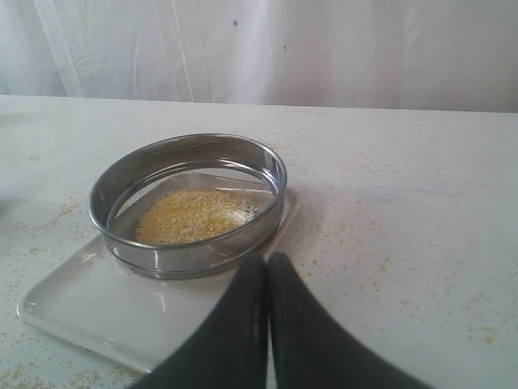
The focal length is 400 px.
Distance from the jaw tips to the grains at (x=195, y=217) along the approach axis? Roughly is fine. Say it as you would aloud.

Twenty-nine centimetres

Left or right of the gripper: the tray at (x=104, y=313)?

Left

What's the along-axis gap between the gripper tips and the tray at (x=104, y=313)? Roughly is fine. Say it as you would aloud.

Nineteen centimetres

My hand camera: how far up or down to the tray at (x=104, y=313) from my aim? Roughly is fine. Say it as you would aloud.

Down sixteen centimetres

